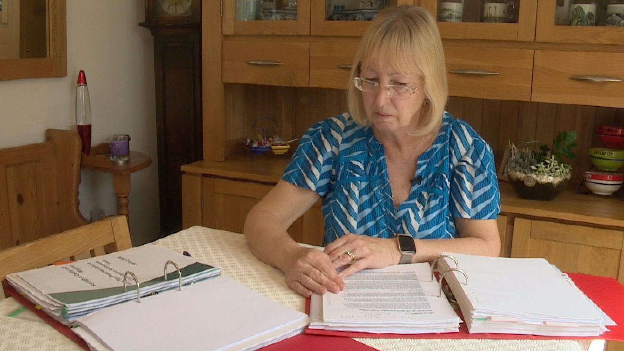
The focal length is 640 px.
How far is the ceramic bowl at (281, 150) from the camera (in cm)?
279.7
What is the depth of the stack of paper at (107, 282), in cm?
114.9
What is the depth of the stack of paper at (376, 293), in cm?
110.5
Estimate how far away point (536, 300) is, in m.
1.09
